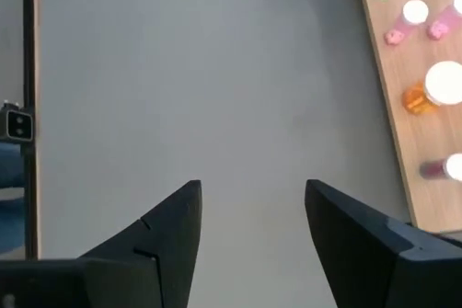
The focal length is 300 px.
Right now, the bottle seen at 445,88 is 29.7 cm from the gripper tips.
